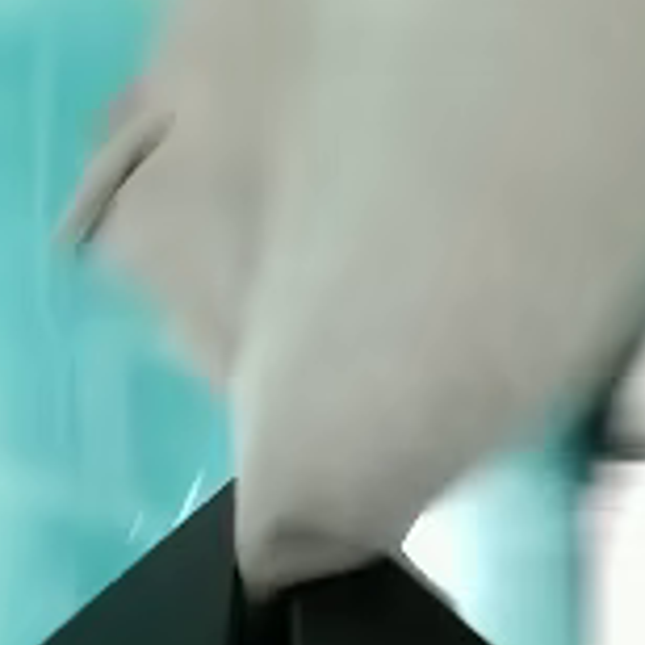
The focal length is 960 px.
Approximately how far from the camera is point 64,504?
41.5 cm

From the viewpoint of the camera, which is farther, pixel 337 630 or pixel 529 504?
pixel 529 504

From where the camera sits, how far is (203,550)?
0.431ft

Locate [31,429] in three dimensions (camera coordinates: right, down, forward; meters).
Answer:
(-0.131, 0.048, 0.422)

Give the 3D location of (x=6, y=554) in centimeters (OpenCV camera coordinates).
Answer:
(-14.6, 10.8, 43.0)

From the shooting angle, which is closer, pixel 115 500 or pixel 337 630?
pixel 337 630

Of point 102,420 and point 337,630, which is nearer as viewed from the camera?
point 337,630

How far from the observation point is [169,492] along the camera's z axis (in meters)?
0.39

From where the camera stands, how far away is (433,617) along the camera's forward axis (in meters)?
0.12

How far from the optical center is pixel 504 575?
1.116ft

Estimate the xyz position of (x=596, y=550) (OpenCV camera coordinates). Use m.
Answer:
(0.090, 0.076, 0.327)

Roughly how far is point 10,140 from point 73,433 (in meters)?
0.14

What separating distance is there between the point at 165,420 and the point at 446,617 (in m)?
0.29

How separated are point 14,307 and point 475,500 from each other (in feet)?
0.72

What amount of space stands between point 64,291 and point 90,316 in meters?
0.02

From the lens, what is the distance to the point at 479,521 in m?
0.34

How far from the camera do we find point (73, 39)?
1.345 feet

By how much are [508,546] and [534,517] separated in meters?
0.01

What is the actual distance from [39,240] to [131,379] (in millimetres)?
78

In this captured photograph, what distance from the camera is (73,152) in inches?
16.09

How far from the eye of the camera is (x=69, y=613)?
41.6 centimetres
